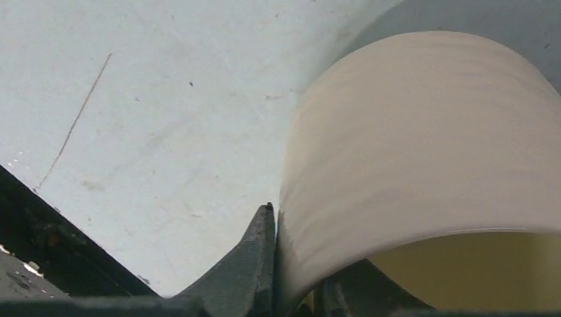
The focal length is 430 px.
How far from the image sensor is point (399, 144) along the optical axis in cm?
9.9

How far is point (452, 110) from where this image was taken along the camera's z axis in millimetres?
103

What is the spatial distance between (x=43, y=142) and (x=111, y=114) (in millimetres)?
33

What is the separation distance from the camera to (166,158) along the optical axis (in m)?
0.184

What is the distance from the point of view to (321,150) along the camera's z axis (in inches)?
4.51

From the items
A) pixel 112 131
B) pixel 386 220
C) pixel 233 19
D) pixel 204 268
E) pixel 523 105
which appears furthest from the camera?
pixel 204 268

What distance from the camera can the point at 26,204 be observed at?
0.201 m

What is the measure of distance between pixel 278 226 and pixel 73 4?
0.351 ft

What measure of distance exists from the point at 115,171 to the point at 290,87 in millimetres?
83

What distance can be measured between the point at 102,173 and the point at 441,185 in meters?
0.149

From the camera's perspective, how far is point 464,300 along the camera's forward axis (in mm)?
141

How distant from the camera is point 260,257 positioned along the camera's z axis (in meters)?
0.098

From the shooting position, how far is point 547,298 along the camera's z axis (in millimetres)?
128

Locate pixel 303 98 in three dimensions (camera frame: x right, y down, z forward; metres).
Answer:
(0.008, -0.021, 0.154)

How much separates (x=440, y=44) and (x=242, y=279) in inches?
3.54

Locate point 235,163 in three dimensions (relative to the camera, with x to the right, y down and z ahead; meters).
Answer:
(-0.018, 0.002, 0.184)

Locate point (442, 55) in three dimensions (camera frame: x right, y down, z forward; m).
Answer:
(0.046, -0.029, 0.122)

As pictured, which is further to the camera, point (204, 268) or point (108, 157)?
point (204, 268)

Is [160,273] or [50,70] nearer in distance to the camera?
[50,70]

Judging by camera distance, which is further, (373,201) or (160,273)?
(160,273)

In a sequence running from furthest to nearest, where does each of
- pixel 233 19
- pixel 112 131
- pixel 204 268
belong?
pixel 204 268 → pixel 112 131 → pixel 233 19

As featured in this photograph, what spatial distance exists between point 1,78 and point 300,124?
0.380 ft

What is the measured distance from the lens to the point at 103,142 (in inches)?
7.09
